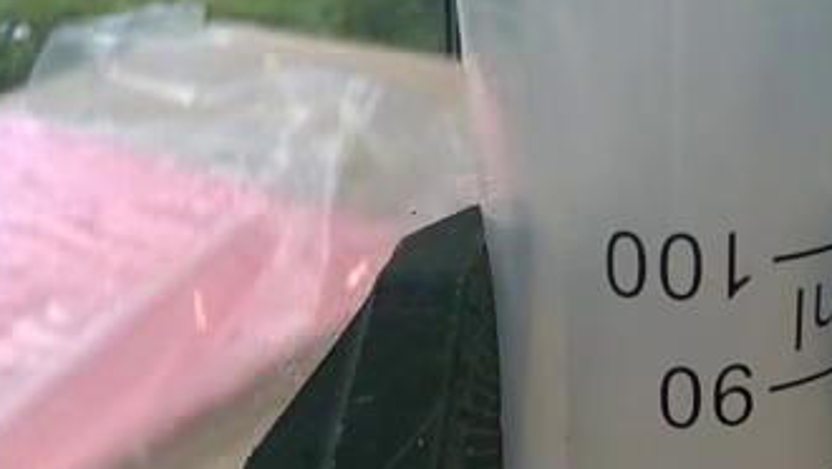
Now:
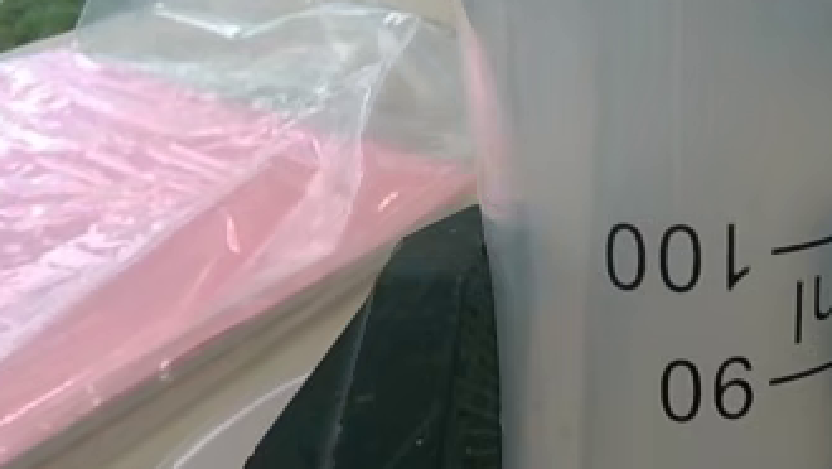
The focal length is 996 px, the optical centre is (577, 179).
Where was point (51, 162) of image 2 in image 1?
[5, 234]
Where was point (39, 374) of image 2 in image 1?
[11, 462]
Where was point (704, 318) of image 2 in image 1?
moved
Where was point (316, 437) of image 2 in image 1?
on the gripper
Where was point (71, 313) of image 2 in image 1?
[41, 396]
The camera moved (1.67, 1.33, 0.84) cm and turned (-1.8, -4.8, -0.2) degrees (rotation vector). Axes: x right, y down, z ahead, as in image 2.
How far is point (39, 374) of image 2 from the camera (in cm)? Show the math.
In image 1: (11, 462)
Lens distortion: too large to triangulate
Estimated depth: about 25.9 cm
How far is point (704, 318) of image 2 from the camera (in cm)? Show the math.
In image 1: it moved, so can't triangulate
Estimated depth: about 7.5 cm
